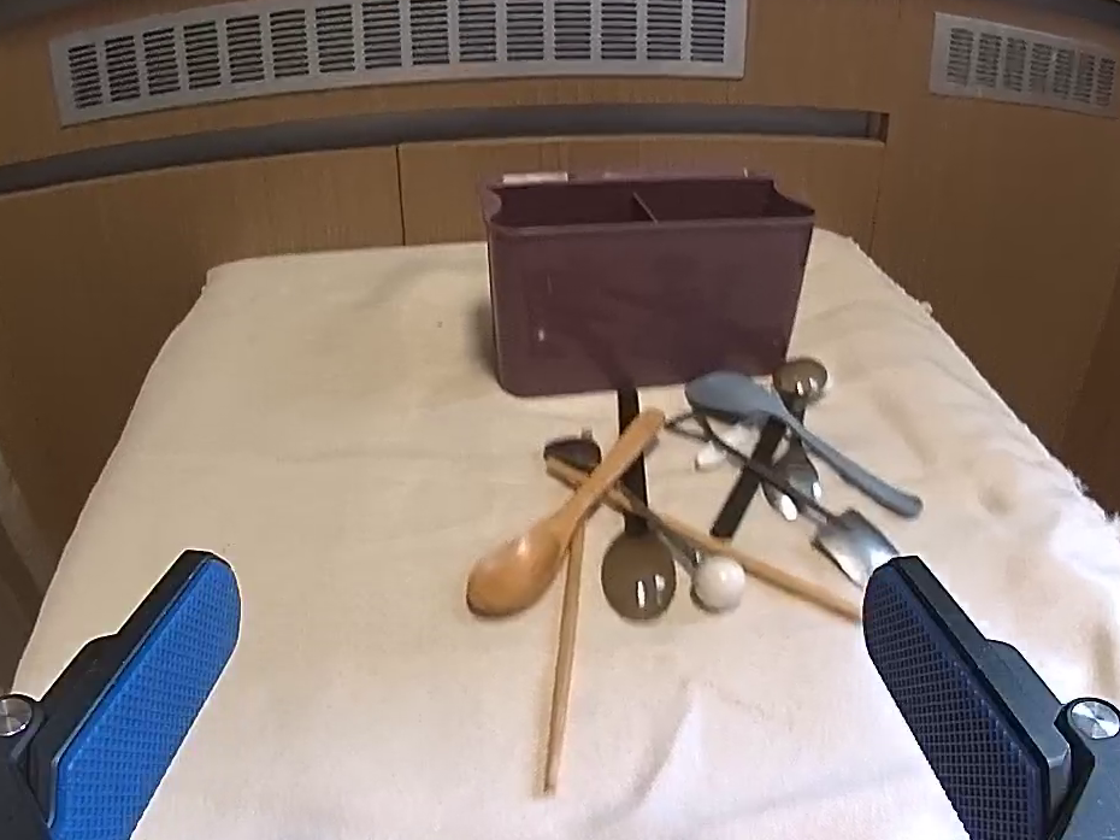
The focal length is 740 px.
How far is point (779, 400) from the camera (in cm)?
40.1
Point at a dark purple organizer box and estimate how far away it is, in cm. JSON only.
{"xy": [622, 280], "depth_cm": 39.8}
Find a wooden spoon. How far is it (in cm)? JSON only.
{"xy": [508, 579], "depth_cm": 29.5}
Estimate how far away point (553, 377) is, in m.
0.424
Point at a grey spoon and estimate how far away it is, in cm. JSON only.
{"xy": [723, 394], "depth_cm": 41.1}
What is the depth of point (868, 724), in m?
0.234
